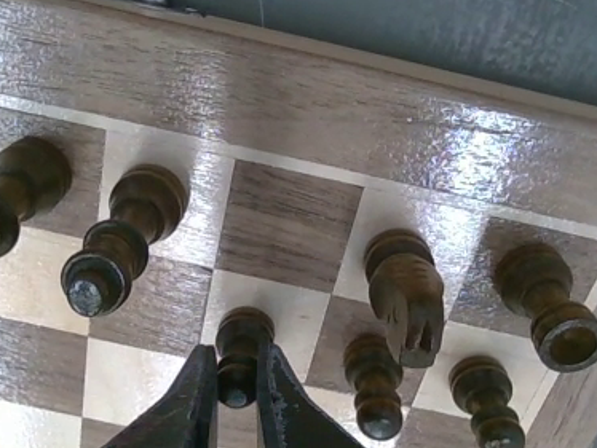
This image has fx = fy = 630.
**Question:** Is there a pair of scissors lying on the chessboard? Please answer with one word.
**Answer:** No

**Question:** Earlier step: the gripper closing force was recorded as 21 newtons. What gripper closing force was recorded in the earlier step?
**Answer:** The recorded gripper closing force was 21 newtons.

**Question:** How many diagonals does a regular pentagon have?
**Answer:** Five diagonals

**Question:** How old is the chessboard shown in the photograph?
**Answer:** The age of the chessboard cannot be determined from the photograph.

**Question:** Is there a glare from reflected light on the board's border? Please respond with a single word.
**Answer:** Yes

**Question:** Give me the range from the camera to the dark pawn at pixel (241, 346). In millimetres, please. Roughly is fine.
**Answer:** Approx. 152 mm

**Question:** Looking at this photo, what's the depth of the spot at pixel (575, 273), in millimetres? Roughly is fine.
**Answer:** Approx. 156 mm

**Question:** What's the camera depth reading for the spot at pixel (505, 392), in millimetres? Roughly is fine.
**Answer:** Approx. 159 mm

